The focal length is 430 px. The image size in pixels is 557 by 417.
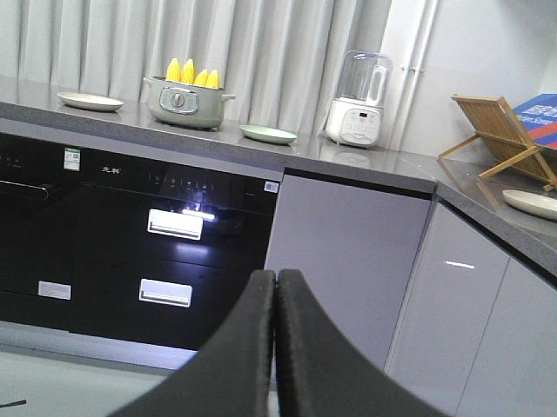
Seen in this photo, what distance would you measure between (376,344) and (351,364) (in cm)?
149.0

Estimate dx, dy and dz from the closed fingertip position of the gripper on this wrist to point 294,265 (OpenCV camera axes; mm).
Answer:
(50, 195, 1246)

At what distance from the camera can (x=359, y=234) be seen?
52.63 inches

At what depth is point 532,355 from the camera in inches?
30.92

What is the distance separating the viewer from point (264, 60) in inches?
71.66

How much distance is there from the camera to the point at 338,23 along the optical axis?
1788 mm

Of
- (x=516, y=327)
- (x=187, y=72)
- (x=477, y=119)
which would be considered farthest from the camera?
(x=477, y=119)

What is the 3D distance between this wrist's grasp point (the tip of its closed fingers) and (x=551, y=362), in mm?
810

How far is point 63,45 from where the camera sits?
70.10 inches

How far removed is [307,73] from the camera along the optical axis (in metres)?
1.81

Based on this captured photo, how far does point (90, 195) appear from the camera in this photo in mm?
1304

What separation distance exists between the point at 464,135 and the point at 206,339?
4.488ft

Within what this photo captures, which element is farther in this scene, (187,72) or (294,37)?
(294,37)

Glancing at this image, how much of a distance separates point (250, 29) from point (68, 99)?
0.78 metres

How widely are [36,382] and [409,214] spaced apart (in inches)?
49.69

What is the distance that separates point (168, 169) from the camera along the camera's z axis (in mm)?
1287

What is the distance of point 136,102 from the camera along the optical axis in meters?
1.80

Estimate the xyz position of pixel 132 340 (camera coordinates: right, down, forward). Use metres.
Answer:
(-0.488, 0.489, 1.445)

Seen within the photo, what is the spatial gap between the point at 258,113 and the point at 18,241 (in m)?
1.03

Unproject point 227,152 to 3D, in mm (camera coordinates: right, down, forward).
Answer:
(-150, -125, 1260)

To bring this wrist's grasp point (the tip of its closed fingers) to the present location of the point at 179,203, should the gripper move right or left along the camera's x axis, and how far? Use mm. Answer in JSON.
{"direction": "left", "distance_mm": 303}

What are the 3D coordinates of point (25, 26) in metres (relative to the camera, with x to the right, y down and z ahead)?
(-1.045, -0.699, 1.787)

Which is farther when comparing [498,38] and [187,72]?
[498,38]

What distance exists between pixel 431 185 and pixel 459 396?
572 mm

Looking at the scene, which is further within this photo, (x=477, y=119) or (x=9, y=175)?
(x=477, y=119)

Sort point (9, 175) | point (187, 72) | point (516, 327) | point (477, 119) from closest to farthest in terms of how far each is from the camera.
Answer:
point (516, 327) < point (9, 175) < point (187, 72) < point (477, 119)

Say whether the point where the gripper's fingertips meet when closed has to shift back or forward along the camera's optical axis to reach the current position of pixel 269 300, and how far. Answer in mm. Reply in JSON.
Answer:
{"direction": "back", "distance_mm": 24}
